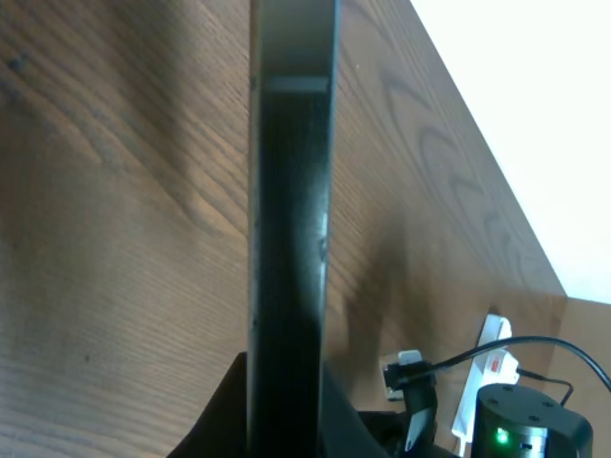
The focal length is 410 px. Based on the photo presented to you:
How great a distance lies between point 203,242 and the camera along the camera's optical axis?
317 millimetres

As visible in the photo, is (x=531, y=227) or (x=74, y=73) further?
(x=531, y=227)

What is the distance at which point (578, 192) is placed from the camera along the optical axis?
26.62 inches

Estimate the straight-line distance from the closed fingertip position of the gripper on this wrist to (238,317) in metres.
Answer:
0.262

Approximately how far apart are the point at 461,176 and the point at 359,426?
59.0 centimetres

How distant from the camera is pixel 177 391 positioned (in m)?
0.315

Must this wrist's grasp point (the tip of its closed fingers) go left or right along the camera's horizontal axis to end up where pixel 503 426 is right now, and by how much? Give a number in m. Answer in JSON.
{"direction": "right", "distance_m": 0.137}

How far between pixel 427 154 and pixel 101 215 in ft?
1.318

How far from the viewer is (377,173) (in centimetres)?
46.3

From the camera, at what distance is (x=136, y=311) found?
0.286m

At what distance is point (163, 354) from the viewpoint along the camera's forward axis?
0.303m

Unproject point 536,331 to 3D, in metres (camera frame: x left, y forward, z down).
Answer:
(-0.498, 0.917, 0.222)

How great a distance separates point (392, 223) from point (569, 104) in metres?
0.267

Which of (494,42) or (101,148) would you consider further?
(494,42)

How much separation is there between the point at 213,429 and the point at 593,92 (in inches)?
22.98

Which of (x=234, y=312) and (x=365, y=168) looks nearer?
(x=234, y=312)

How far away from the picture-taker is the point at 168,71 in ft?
0.934

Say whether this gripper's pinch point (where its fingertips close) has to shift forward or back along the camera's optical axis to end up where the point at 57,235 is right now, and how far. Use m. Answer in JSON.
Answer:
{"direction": "forward", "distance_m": 0.150}

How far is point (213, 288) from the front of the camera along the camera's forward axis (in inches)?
12.92

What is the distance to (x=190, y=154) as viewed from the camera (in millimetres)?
303

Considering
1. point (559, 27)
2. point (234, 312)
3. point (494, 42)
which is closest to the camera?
point (234, 312)

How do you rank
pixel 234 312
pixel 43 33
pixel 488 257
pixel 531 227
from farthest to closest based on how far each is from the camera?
pixel 531 227 > pixel 488 257 > pixel 234 312 > pixel 43 33

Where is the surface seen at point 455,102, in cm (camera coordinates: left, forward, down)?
(-20.0, 56.7, -17.1)

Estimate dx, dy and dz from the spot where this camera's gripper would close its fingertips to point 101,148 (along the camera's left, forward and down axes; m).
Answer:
(0.125, 0.163, -0.086)

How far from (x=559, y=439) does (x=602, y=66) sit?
395 millimetres

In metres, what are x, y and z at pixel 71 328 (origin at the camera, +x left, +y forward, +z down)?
(0.151, 0.257, 0.064)

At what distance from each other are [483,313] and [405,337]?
238 millimetres
